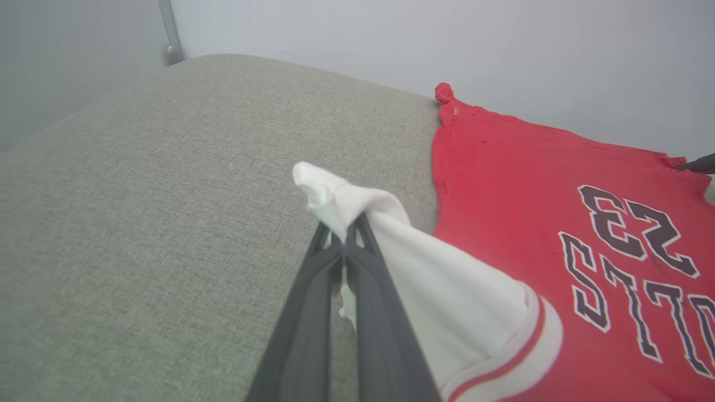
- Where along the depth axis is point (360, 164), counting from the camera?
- 230 millimetres.
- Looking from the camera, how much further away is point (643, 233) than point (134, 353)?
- 100 millimetres.
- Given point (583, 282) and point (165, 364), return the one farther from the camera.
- Point (583, 282).
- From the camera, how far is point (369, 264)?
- 72 millimetres.
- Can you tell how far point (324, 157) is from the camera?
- 230 millimetres.
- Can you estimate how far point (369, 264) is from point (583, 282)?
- 185 millimetres.
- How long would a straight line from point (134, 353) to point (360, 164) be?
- 182 millimetres.
